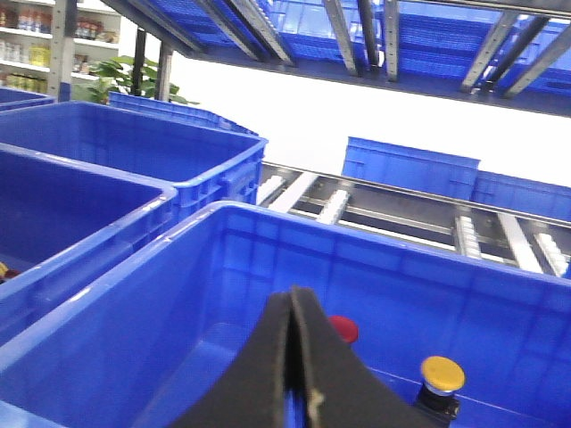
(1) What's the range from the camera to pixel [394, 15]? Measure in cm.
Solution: The depth is 120 cm.
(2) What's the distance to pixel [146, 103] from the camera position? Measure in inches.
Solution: It's 64 in away.
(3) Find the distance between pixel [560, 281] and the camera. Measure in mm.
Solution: It's about 420 mm away.
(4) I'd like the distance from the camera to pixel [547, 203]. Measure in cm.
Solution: 167 cm or so.
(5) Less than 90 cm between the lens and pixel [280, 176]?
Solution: no
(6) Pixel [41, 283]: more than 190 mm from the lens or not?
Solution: yes
